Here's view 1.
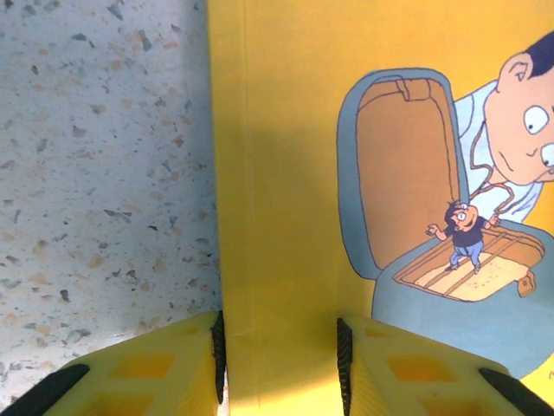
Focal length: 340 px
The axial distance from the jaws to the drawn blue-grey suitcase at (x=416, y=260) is 1cm.
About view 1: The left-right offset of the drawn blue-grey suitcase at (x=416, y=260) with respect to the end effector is 4cm to the right.
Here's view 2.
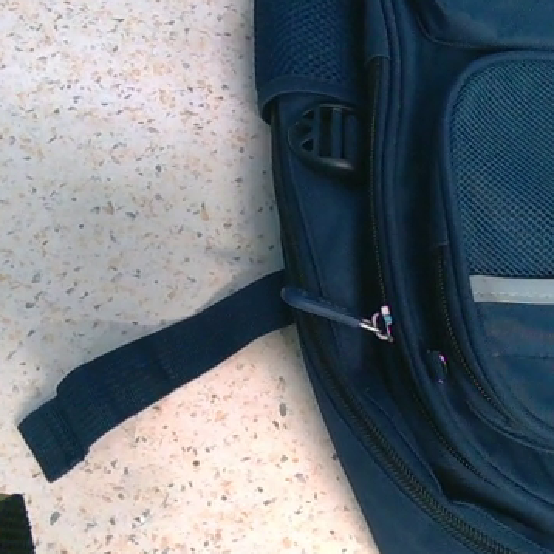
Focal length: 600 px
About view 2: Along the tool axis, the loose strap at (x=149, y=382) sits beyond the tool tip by 12cm.
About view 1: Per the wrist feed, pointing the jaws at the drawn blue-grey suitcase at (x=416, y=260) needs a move up.
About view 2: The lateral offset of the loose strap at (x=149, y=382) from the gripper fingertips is 6cm to the left.
